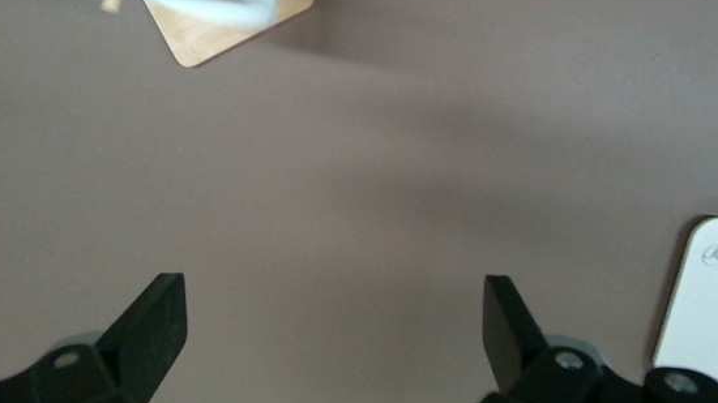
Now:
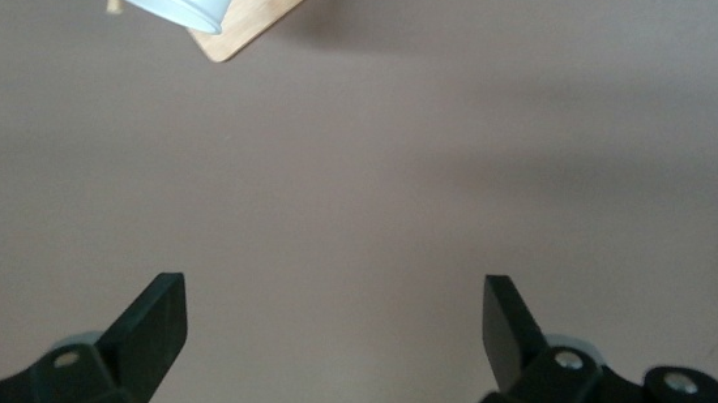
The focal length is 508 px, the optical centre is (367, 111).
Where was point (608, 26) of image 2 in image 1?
[581, 97]
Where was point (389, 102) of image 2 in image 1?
[362, 137]
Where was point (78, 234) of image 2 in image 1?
out of view
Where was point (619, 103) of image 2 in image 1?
[579, 171]
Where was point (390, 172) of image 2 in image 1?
[351, 209]
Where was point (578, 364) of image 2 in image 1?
on the gripper
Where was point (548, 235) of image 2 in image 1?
hidden
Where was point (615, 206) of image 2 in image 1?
[560, 269]
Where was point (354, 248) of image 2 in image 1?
[300, 282]
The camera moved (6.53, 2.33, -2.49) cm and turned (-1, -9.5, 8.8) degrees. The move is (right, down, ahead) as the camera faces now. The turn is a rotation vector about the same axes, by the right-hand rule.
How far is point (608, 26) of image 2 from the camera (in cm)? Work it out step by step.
Match in image 1: (581, 97)
Lens distortion: small
With the camera's turn undone = (581, 97) rotated by (1, 9.5, -8.8) degrees = (683, 44)
Shift in x = 683 - 608 = 75 px
Pixels from centre = 683 - 367 = 316 px
Depth = (focal length × move right - pixels from centre × move ahead) / shift = (508 × 6.53 - 316 × (-2.49)) / 75 = (3317.24 - (-786.84)) / 75 = 4104.08 / 75 = 54.7 cm
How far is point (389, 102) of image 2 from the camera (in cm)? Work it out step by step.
Match in image 1: (362, 137)
Lens distortion: small
With the camera's turn undone = (362, 137) rotated by (1, 9.5, -8.8) degrees = (450, 122)
Shift in x = 450 - 389 = 61 px
Pixels from centre = 450 - 367 = 83 px
Depth = (focal length × move right - pixels from centre × move ahead) / shift = (508 × 6.53 - 83 × (-2.49)) / 61 = (3317.24 - (-206.67)) / 61 = 3523.91 / 61 = 57.8 cm
